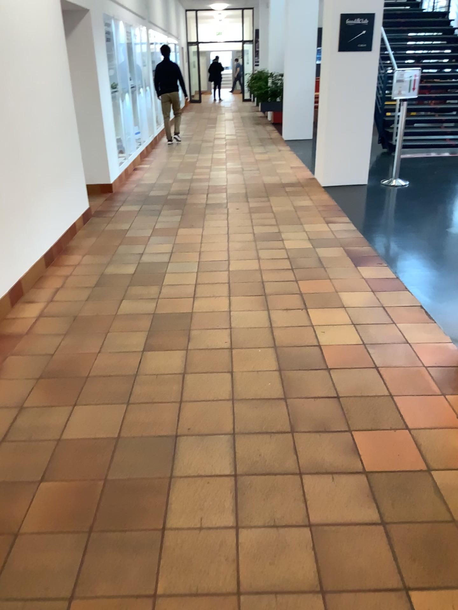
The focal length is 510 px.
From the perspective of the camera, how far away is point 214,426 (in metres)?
2.26

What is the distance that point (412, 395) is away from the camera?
242cm

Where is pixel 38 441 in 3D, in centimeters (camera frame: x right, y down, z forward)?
(-82, 62, 220)

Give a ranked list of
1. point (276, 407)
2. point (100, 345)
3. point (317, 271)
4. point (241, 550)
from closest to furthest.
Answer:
point (241, 550) → point (276, 407) → point (100, 345) → point (317, 271)

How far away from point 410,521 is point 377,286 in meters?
2.14

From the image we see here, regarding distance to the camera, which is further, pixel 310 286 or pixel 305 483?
pixel 310 286

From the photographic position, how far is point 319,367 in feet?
8.81

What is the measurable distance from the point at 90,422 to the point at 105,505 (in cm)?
52

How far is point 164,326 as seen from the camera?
3139mm

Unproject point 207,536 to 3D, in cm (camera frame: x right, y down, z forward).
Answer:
(-7, 80, 171)

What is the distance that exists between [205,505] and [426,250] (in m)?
3.19

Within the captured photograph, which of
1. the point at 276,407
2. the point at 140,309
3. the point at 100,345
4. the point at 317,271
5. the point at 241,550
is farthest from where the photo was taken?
the point at 317,271

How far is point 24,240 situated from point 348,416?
8.64 ft

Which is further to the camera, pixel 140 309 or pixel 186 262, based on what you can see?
pixel 186 262

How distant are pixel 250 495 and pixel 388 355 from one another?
127 cm

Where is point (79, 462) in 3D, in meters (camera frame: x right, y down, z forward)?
(-0.61, 0.67, 2.06)

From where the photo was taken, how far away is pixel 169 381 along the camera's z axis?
2.60 m

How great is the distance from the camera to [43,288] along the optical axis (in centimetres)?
370

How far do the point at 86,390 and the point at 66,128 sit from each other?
10.7 feet

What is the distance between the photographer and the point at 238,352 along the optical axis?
2.84 m

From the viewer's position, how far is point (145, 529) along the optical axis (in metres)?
1.75

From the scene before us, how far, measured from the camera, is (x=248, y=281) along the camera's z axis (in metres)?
3.78

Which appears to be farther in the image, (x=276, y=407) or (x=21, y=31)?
(x=21, y=31)
